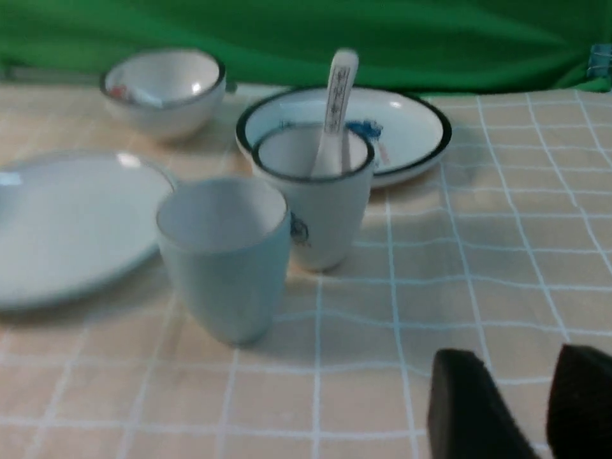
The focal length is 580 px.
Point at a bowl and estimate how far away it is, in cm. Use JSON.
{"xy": [161, 87], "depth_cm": 56.4}
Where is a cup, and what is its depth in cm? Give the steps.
Pixel: (224, 217)
Endpoints: (219, 178), (234, 344)
Size in the image = sqrt((234 - 219)^2 + (344 - 178)^2) = 167 px
Real size: about 9.8 cm
Depth = focal length * real size / size in the image = 580 * 9.8 / 167 = 34.0 cm
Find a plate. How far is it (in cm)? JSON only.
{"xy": [405, 126], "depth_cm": 54.5}
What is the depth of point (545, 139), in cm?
54.2
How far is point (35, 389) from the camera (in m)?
0.322
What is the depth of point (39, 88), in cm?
65.3
